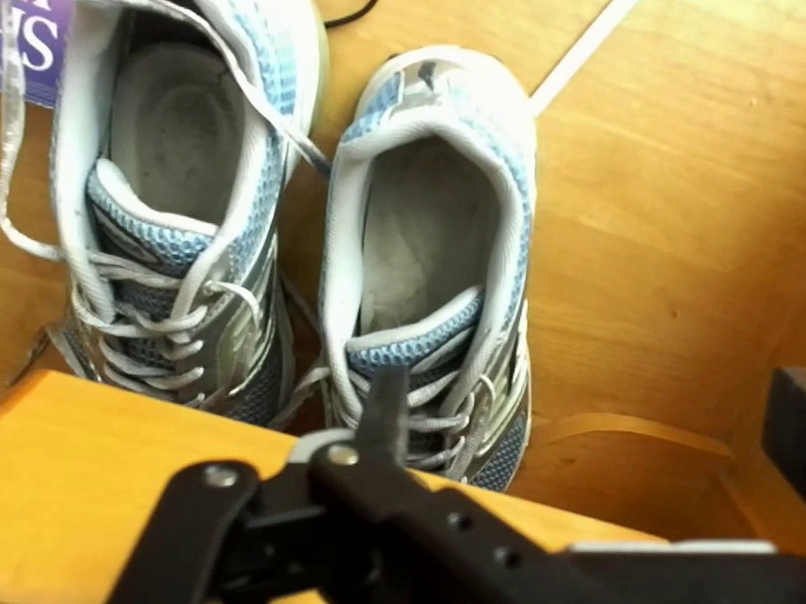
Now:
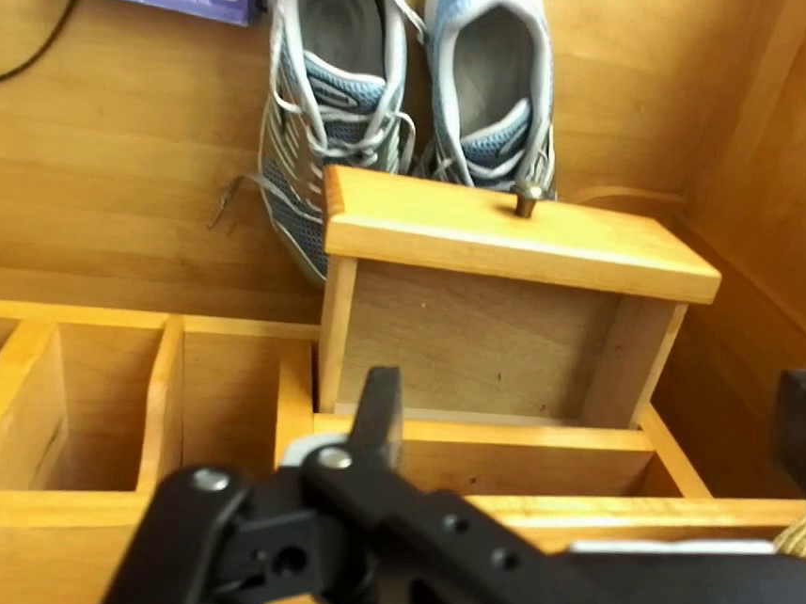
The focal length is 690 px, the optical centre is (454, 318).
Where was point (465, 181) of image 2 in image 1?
[347, 406]
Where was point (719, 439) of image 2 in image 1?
out of view
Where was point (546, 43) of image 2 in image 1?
[521, 204]
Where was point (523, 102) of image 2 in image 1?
[471, 291]
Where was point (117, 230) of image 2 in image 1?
out of view
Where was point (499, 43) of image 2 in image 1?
[458, 193]
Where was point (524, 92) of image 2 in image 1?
[477, 275]
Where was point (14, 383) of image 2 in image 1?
out of view
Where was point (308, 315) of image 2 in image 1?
hidden
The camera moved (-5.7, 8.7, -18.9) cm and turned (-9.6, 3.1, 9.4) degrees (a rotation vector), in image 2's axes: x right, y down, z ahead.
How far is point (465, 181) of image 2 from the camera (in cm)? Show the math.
Match in image 1: (347, 406)
Lens distortion: small
With the camera's turn undone = (347, 406) rotated by (9.6, -3.1, -9.4) degrees = (316, 310)
Shift in x = 316 − 465 = -149 px
Pixels from centre = 316 − 454 = -138 px
Depth = (focal length × move right − pixels from centre × move ahead) ÷ shift = (690 × (-5.7) − (-138) × (-18.9)) ÷ (-149) = (-3933 − 2608.2) ÷ (-149) = -6541.2 ÷ (-149) = 43.9 cm
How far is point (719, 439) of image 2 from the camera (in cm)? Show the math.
Match in image 1: out of view, so can't triangulate
Estimated depth ≈ 51.7 cm
